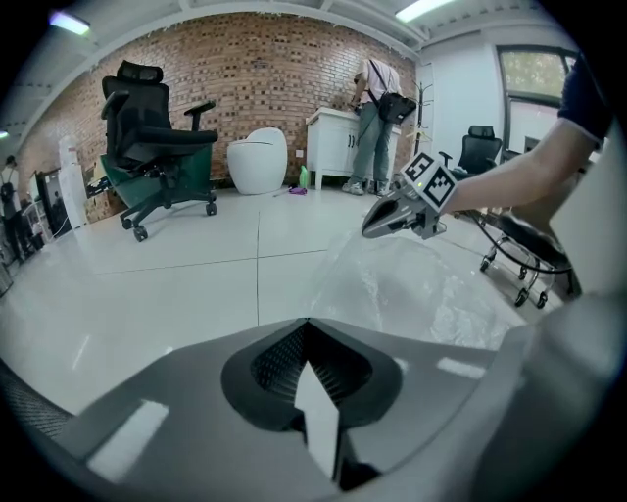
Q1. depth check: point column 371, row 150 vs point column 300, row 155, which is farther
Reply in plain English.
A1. Measured from the camera, the farther of point column 371, row 150 and point column 300, row 155 is point column 300, row 155.

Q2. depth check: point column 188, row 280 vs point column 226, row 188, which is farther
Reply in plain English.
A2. Measured from the camera, the farther of point column 188, row 280 and point column 226, row 188 is point column 226, row 188.

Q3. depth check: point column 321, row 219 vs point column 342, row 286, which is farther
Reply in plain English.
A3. Measured from the camera, the farther of point column 321, row 219 and point column 342, row 286 is point column 321, row 219.

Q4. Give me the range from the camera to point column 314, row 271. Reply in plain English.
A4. Point column 314, row 271 lies at roughly 355 mm from the camera.

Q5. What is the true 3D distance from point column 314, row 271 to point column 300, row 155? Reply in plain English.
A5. The Euclidean distance from point column 314, row 271 to point column 300, row 155 measures 1756 mm.

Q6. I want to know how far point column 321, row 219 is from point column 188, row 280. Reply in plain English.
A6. Straight-line distance, point column 321, row 219 to point column 188, row 280: 563 mm.

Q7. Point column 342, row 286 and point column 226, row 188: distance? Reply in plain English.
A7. Taking depth into account, point column 342, row 286 and point column 226, row 188 are 1798 mm apart.

